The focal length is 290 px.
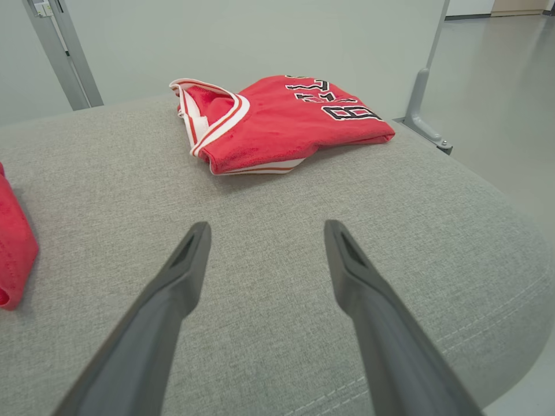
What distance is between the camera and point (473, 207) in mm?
264

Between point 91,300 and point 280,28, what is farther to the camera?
point 280,28

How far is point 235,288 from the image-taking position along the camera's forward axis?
190 millimetres

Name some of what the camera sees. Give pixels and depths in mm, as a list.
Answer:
- metal post [415, 96]: 1009 mm

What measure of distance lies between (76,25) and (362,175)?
0.63m

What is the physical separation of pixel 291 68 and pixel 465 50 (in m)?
2.41

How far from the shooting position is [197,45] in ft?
2.08

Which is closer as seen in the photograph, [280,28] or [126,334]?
[126,334]

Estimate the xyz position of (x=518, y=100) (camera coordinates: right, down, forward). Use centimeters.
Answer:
(139.3, -62.4, 168.7)

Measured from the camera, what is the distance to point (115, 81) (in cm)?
60.8

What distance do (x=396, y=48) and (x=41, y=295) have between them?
1.01 m

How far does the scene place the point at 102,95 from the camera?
615mm

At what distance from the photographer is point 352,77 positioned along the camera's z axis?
33.86 inches

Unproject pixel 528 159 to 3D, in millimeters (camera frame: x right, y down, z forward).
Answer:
(1049, -202, 1229)

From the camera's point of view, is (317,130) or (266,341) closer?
(266,341)

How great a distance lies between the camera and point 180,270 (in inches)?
3.22

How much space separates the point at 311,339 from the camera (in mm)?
171

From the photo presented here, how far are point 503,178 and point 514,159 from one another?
0.20m
